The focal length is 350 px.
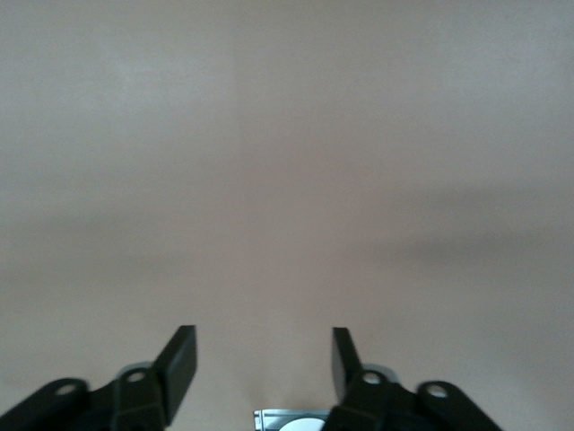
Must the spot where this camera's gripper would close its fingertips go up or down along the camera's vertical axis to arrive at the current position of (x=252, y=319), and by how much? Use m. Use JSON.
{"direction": "down", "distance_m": 0.125}

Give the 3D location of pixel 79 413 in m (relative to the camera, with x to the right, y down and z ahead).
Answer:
(-0.062, 0.058, 0.102)

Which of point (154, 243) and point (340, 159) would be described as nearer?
point (340, 159)

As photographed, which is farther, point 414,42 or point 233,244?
point 233,244

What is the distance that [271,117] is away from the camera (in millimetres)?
527

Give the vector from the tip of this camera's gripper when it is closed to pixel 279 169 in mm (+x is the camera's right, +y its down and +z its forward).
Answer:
(-5, -135, 385)

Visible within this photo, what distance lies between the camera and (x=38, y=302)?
25.07 inches

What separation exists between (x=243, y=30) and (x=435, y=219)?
0.411 metres

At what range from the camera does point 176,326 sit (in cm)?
63.9

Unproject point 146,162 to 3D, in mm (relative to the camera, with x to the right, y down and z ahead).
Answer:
(-229, -88, 556)

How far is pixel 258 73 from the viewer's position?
510 mm

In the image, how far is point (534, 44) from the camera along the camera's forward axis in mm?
485

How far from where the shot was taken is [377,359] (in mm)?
638

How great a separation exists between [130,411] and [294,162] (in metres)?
0.474

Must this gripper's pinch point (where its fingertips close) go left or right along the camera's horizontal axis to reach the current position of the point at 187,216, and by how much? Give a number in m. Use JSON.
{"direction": "left", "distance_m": 0.158}

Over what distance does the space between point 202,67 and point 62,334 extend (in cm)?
55.7

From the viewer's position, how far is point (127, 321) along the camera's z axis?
64.0 cm

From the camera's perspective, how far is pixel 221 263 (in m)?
0.599

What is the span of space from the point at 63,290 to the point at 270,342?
391 millimetres

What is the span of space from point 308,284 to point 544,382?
476 millimetres

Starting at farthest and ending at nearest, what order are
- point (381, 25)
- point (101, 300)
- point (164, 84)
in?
1. point (101, 300)
2. point (164, 84)
3. point (381, 25)

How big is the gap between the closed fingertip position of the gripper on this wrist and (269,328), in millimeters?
488

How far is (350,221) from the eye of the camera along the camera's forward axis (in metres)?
0.568

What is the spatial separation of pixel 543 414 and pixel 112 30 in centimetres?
99.3

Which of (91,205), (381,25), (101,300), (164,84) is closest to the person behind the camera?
(381,25)

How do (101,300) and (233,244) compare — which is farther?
(101,300)

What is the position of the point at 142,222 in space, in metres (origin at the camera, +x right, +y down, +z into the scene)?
(-0.249, 0.009, 0.585)
